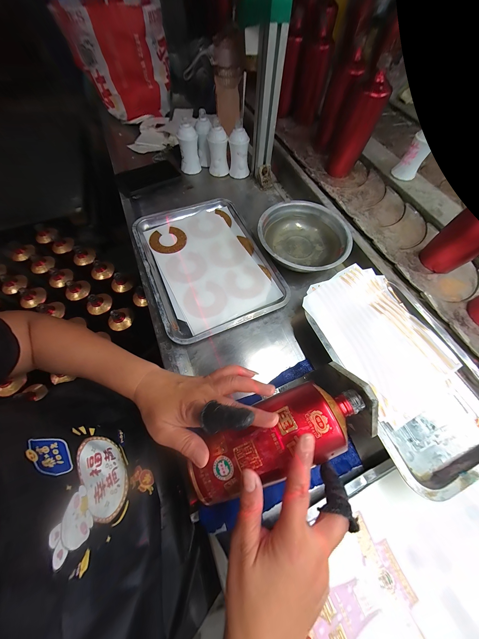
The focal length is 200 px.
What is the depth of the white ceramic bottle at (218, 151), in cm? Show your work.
Opposite edges: (216, 118), (219, 177)
Actual size ≈ 16.8 cm
Apparent size = √((219 − 216)² + (177 − 118)²) = 59 px
Distance from the camera = focal length × actual size / apparent size = 200 × 16.8 / 59 = 56.9 cm
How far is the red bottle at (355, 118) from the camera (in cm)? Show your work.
Opposite edges: (382, 71), (329, 175)
Actual size ≈ 29.7 cm
Apparent size = √((382 − 329)² + (175 − 71)²) = 117 px
Distance from the camera = focal length × actual size / apparent size = 200 × 29.7 / 117 = 50.8 cm
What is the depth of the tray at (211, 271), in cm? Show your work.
Opposite edges: (188, 206), (231, 329)
Actual size ≈ 28.6 cm
Apparent size = √((231 − 188)² + (329 − 206)²) = 130 px
Distance from the camera = focal length × actual size / apparent size = 200 × 28.6 / 130 = 44.0 cm
